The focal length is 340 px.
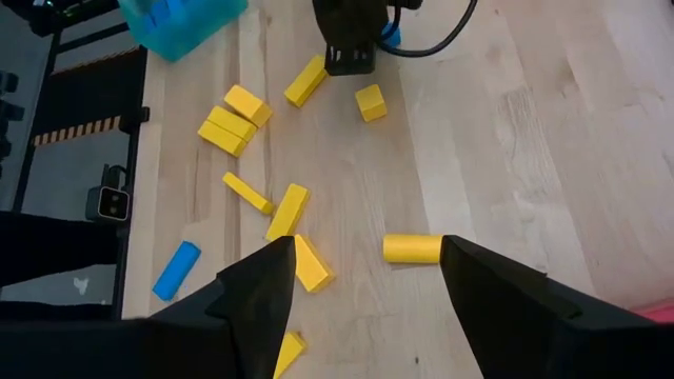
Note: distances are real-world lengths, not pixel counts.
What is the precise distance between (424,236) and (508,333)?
0.949ft

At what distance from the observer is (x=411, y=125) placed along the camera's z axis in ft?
1.367

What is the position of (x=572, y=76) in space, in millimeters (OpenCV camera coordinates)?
(264, -129, 380)

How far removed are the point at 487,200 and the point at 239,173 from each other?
314 mm

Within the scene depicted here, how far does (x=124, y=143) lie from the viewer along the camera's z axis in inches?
21.48

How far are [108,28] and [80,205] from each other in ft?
3.660

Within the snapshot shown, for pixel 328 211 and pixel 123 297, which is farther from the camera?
pixel 123 297

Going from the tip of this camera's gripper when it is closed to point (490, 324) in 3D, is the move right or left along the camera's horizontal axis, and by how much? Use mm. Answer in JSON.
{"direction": "right", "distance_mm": 24}

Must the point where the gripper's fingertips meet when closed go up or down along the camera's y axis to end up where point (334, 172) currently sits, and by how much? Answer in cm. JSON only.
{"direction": "up", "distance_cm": 4.2}

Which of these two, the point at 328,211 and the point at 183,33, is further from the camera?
the point at 183,33

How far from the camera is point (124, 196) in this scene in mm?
491

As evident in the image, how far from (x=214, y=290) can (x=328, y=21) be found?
26.9 cm

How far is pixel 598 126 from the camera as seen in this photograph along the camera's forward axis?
357 mm

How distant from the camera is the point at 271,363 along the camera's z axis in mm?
82

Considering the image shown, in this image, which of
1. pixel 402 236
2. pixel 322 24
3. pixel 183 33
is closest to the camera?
pixel 322 24

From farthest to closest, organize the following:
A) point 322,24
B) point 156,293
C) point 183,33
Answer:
point 183,33, point 156,293, point 322,24

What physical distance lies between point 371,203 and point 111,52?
2.205m

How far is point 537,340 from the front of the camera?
63 mm

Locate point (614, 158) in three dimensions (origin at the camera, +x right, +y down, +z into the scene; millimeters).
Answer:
(282, -33, 345)

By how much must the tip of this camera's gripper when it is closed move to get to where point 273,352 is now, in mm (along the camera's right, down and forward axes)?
(-27, 21, -25)

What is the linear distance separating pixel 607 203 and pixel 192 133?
1.731 ft

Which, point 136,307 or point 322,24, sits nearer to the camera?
point 322,24

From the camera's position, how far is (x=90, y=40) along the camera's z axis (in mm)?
2037

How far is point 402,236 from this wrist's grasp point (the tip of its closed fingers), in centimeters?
26.1

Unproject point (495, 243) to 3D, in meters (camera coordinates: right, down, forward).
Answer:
(0.164, 0.055, 0.353)

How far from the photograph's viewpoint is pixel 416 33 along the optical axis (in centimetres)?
45.3

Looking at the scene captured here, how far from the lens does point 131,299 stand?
45.7cm
